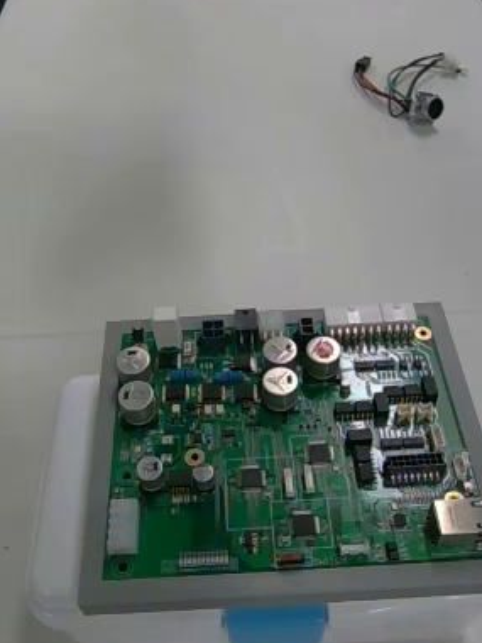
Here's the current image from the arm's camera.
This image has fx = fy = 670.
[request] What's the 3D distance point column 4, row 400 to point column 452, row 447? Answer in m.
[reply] 0.361
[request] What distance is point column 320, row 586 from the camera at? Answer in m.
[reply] 0.275
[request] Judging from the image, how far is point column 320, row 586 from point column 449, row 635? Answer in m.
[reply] 0.172
